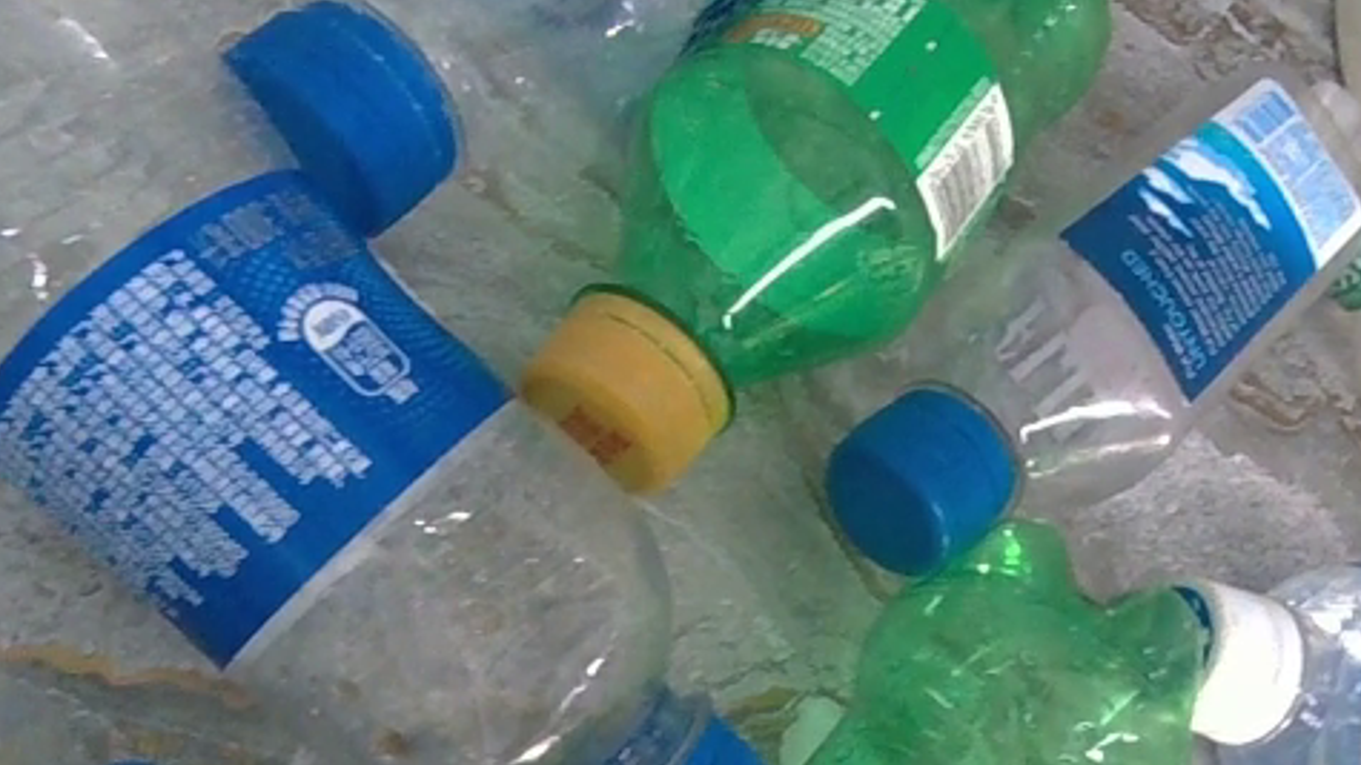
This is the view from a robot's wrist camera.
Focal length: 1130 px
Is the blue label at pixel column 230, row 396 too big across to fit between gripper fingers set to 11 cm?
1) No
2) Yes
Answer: 1) No
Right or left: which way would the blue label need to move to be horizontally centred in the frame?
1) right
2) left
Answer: 1) right
